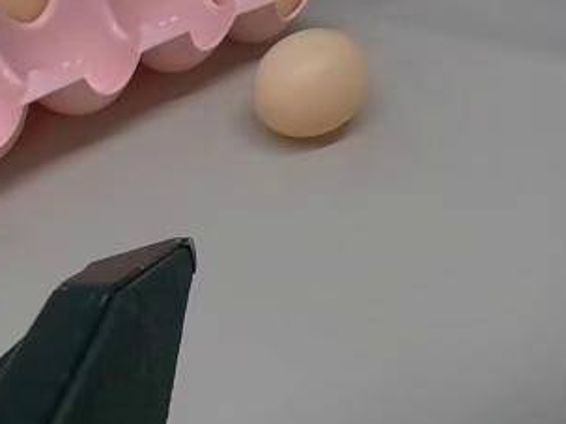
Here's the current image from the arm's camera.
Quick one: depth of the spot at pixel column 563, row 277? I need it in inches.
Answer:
Approximately 9.7 inches.
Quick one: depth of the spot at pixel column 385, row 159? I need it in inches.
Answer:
Approximately 11.1 inches.
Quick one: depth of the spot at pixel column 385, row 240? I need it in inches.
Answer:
Approximately 10.0 inches.
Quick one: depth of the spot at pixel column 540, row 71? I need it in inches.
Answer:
Approximately 13.2 inches.
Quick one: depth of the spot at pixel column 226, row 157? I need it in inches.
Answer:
Approximately 10.9 inches.
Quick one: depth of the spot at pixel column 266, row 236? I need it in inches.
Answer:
Approximately 9.9 inches.
